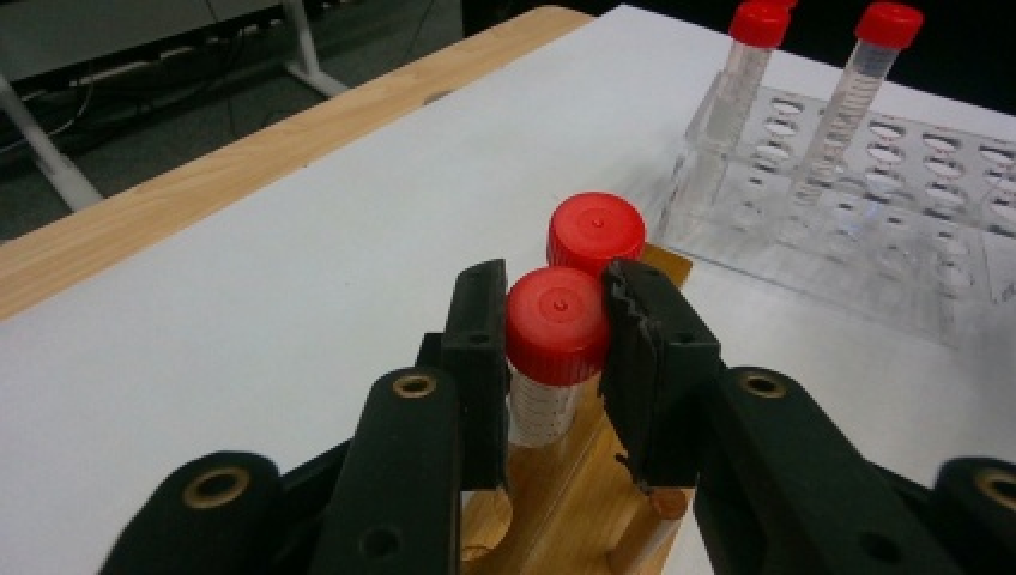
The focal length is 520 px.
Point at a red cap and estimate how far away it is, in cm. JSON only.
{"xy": [559, 331], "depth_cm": 8.2}
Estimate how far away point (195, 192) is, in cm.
35.9
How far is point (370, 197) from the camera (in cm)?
32.6
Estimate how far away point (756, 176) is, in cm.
24.6
